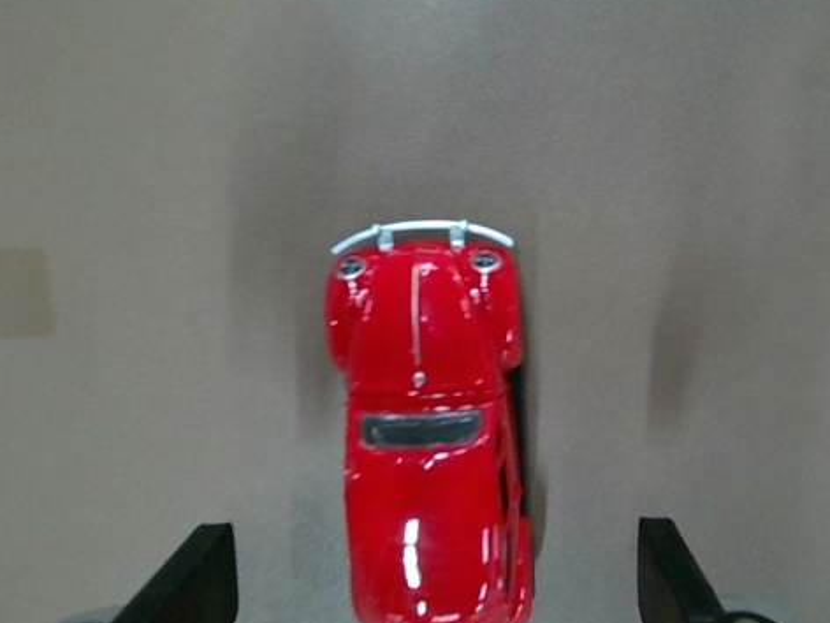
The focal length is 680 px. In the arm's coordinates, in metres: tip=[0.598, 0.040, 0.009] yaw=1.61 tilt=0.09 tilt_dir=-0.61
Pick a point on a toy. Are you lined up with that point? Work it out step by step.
Toy: at (426, 447)
Where the gripper would land: (441, 534)
Gap right in the picture ≈ -0.001 m
Gap up in the picture ≈ 0.027 m
Picture right, in the arm's axes = (cos(yaw), sin(yaw)) = (cos(1.61), sin(1.61)) = (-0.039, 0.999)
Picture up, in the arm's axes = (-sin(yaw), cos(yaw)) = (-0.999, -0.039)
Move = gap right × picture right + gap up × picture up = -0.001 × (-0.039, 0.999) + 0.027 × (-0.999, -0.039) = (-0.027, -0.002) m
Target = tip + move = (0.598, 0.040) + (-0.027, -0.002) = (0.571, 0.038) m
Distance to move = √((-0.027)² + (-0.002)²) = 0.027 m
Lined up (within 0.02 m)? 0.027 ≥ 0.02, so no
